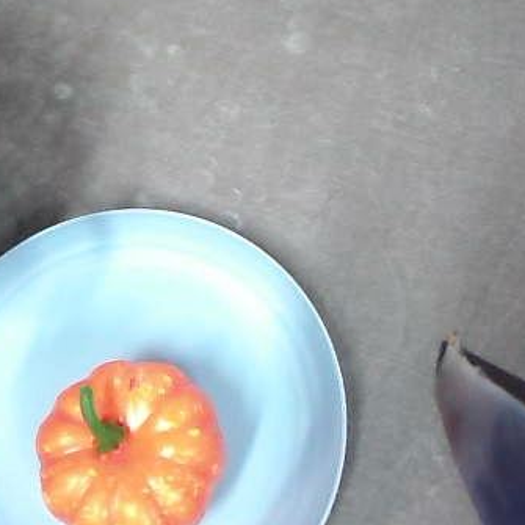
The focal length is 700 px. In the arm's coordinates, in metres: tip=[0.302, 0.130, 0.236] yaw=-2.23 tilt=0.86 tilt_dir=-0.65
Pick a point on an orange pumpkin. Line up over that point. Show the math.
Orange pumpkin: at (129, 438)
Where the gripper would land: (187, 486)
Gap right in the image ≈ -0.024 m
Gap up in the image ≈ 0.018 m
Image right, in the arm's axes = (cos(yaw), sin(yaw)) = (cos(-2.23), sin(-2.23)) = (-0.612, -0.790)
Image up, in the arm's axes = (-sin(yaw), cos(yaw)) = (0.790, -0.612)
Move = gap right * image right + gap up * image up = -0.024 * (-0.612, -0.790) + 0.018 * (0.790, -0.612) = (0.029, 0.008) m
Target = tip + move = (0.302, 0.130) + (0.029, 0.008) = (0.331, 0.138) m
Distance to move = sqrt(0.029^2 + 0.008^2) = 0.030 m
Lined up before the move (within 0.02 m)? 0.030 >= 0.02, so no
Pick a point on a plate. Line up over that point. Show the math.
Plate: at (119, 284)
Where the gripper would land: (187, 486)
Gap right in the image ≈ -0.037 m
Gap up in the image ≈ 0.105 m
Image right, in the arm's axes = (cos(yaw), sin(yaw)) = (cos(-2.23), sin(-2.23)) = (-0.612, -0.790)
Image up, in the arm's axes = (-sin(yaw), cos(yaw)) = (0.790, -0.612)
Move = gap right * image right + gap up * image up = -0.037 * (-0.612, -0.790) + 0.105 * (0.790, -0.612) = (0.106, -0.035) m
Target = tip + move = (0.302, 0.130) + (0.106, -0.035) = (0.408, 0.095) m
Distance to move = sqrt(0.106^2 + (-0.035)^2) = 0.112 m
Lined up before the move (within 0.02 m)? 0.112 >= 0.02, so no
